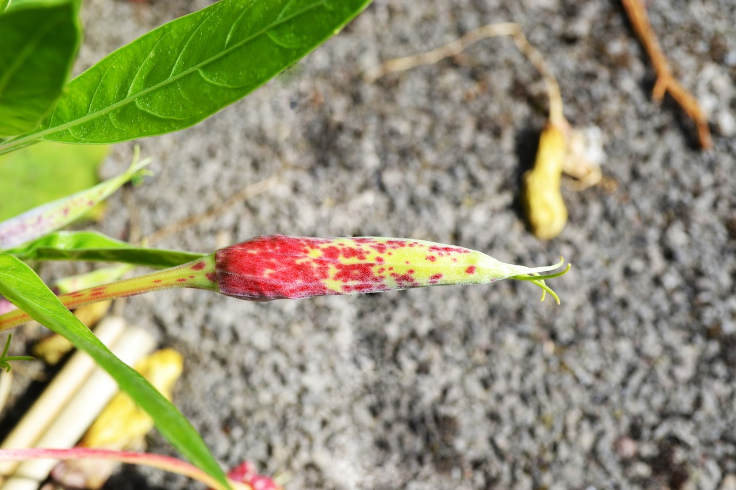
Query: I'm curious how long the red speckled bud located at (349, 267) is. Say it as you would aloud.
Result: four centimetres
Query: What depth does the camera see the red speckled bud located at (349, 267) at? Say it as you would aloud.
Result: ten centimetres
